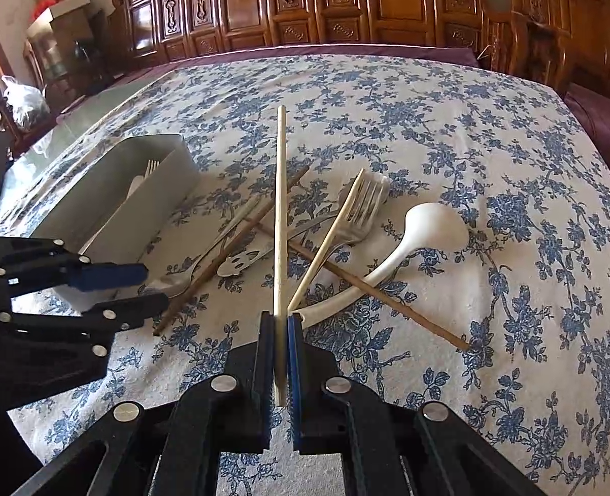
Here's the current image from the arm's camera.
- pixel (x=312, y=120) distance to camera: 387mm
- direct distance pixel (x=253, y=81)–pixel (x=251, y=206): 377mm
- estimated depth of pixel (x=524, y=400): 143mm
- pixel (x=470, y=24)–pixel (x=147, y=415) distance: 1348mm
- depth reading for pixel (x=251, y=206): 290mm
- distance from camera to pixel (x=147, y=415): 65mm
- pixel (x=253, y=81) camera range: 536mm
